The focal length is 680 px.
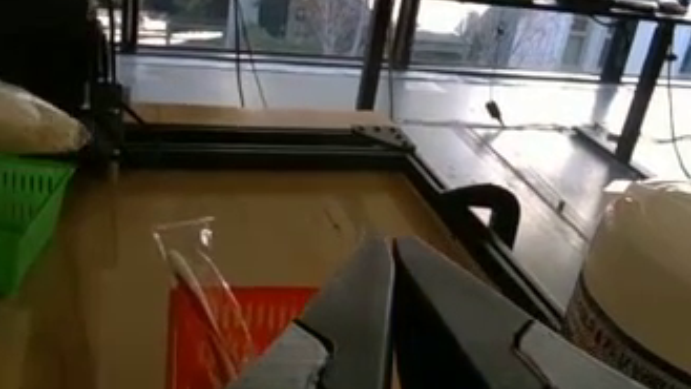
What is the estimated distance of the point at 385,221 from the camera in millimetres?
653

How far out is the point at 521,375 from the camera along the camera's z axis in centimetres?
6.4

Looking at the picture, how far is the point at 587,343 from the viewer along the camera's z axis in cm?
24.2

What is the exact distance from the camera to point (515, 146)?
10.867 ft

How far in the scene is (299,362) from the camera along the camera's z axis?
0.066m

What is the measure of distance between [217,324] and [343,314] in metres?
0.336

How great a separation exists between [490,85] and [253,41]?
1.403m

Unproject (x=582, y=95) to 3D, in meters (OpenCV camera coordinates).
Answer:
(1.405, -0.589, 4.006)

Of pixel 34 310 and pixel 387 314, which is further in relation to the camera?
pixel 34 310

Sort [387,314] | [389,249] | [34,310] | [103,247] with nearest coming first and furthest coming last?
[387,314]
[389,249]
[34,310]
[103,247]

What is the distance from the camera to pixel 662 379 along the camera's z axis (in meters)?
0.217

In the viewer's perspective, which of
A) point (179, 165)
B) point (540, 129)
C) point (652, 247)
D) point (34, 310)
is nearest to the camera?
point (652, 247)

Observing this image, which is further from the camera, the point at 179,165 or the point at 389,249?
the point at 179,165

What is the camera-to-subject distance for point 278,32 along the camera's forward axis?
11.750 feet

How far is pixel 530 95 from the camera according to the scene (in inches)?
152.62

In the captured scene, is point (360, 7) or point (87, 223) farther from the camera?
point (360, 7)

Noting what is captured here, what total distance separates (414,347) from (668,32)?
10.566 feet

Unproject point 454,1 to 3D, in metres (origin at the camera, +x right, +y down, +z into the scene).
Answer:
(0.374, -0.663, 2.286)

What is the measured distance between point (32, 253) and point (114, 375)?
13.0 centimetres

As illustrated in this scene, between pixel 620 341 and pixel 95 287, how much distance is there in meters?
0.381

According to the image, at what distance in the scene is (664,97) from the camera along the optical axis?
161.17 inches

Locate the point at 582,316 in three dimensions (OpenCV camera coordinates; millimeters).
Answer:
(84, 43, 246)

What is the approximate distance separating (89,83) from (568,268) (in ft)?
6.685
